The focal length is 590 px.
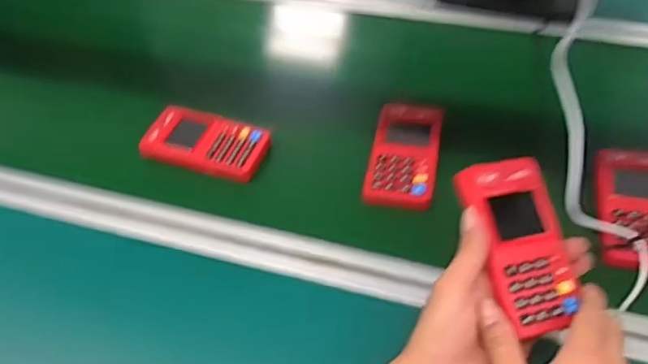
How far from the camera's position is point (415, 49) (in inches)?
44.47

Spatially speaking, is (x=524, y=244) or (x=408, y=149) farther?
(x=408, y=149)

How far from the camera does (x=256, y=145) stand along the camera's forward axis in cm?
65.8

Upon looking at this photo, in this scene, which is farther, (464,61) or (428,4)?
(464,61)

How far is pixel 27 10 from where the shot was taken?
1.272 meters

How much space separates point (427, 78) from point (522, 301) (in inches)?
29.82

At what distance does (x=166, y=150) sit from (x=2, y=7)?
927 millimetres

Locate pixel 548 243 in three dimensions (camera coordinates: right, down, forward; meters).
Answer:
(0.180, 0.049, 0.473)

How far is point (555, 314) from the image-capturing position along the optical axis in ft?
1.463

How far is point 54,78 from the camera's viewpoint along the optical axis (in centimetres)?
141.4

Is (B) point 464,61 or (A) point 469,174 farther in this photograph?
(B) point 464,61

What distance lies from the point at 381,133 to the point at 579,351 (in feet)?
1.102

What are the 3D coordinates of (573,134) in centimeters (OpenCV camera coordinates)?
(15.7, -3.0, 37.0)

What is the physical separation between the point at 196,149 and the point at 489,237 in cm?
34.5

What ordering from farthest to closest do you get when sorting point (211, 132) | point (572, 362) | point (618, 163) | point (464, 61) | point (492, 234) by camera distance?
point (464, 61) → point (211, 132) → point (618, 163) → point (492, 234) → point (572, 362)

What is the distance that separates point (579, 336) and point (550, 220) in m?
0.098

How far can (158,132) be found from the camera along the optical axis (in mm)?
670

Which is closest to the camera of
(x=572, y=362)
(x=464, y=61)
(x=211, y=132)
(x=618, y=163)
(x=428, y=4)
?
(x=572, y=362)

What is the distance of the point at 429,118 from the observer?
660 mm

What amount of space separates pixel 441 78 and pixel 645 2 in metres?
0.359

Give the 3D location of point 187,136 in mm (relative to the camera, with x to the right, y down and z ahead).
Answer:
(-154, -52, 665)

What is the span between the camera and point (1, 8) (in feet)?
4.340

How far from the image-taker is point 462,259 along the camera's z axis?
44.4cm
